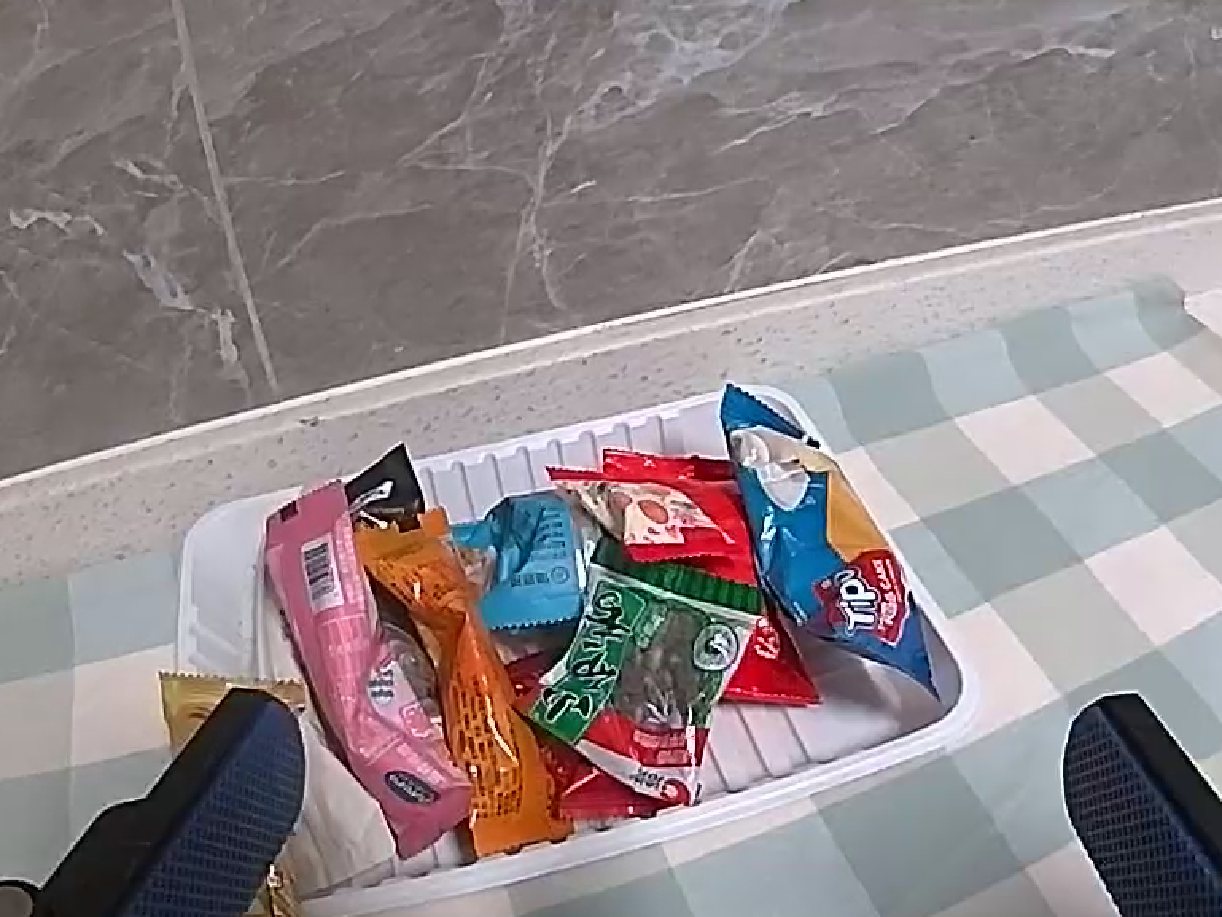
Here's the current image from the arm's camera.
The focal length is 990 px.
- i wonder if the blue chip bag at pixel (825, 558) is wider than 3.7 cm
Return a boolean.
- True
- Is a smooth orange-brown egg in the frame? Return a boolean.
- False
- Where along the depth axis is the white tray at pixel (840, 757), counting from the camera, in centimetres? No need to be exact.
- 37 cm
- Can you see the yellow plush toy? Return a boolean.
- False
